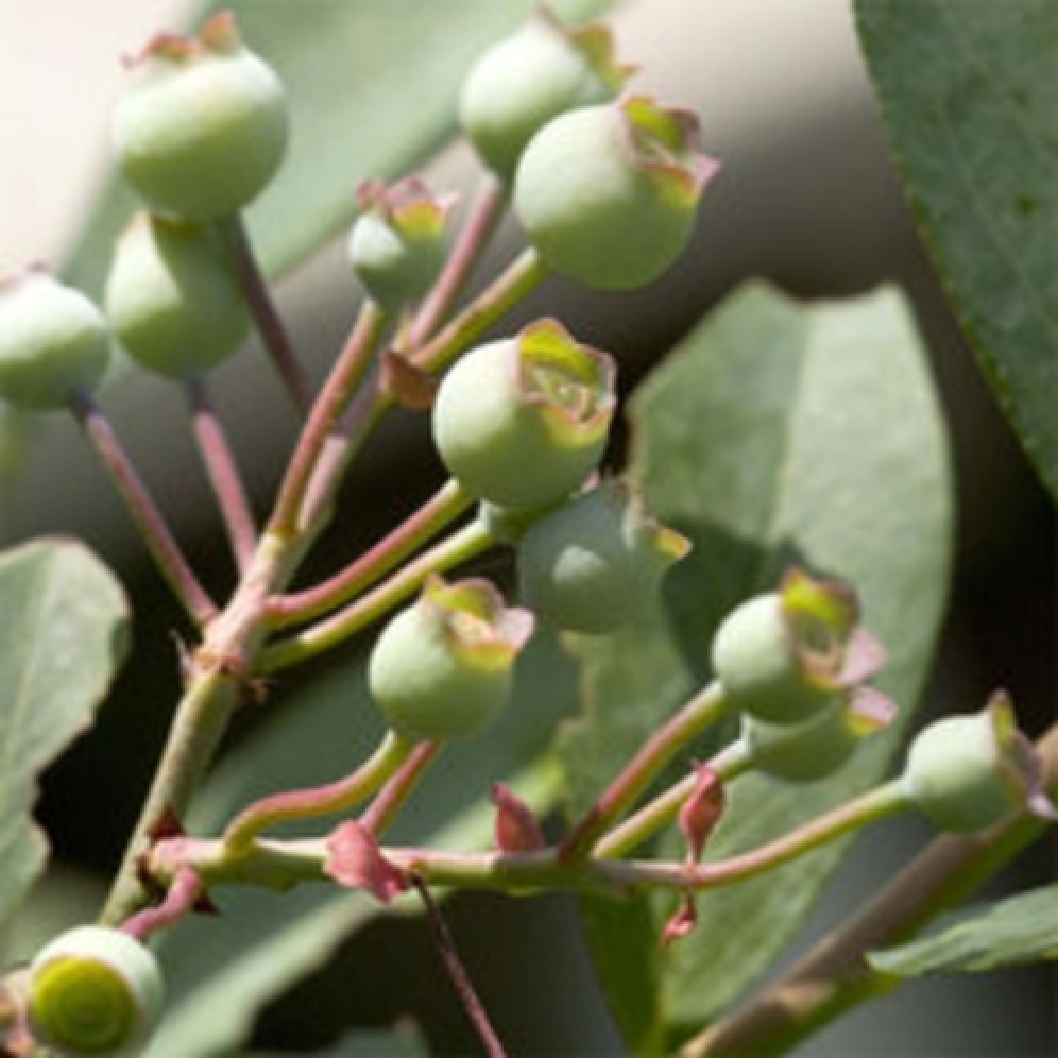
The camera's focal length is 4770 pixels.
Of the two, the green leaf at (x=755, y=508) and pixel (x=417, y=209), the farther is the green leaf at (x=755, y=508).
Weighing the berry stem at (x=143, y=510) against pixel (x=825, y=510) for camera distance, the nearer is the berry stem at (x=143, y=510).
Seen from the camera, the unripe blueberry at (x=200, y=124) lies at a depth of 216 millimetres.
Seen from the camera, pixel (x=90, y=381) lies at a depth of 221 millimetres.
The segment joining the green leaf at (x=755, y=508) and the berry stem at (x=143, y=510) has a length of 57 millimetres.
